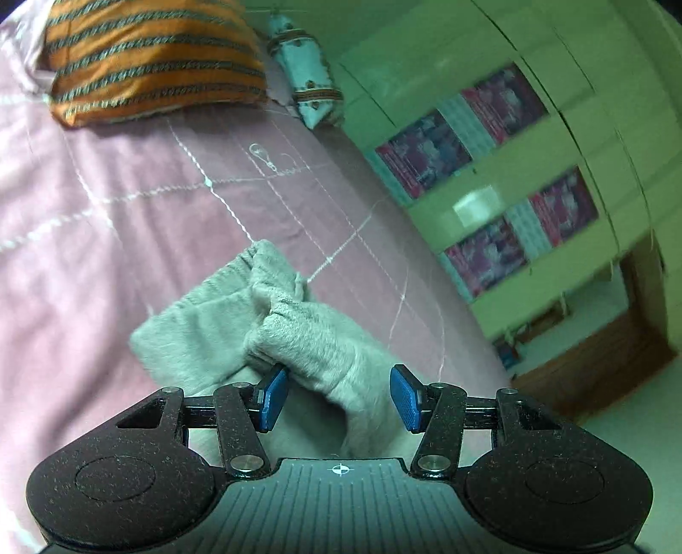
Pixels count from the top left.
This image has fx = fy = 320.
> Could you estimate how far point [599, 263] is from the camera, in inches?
approx. 66.8 inches
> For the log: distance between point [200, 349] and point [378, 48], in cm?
approx. 194.7 centimeters
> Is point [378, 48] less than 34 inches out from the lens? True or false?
false
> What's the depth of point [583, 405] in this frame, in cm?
approx. 206.3 centimeters
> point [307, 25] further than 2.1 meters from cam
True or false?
false
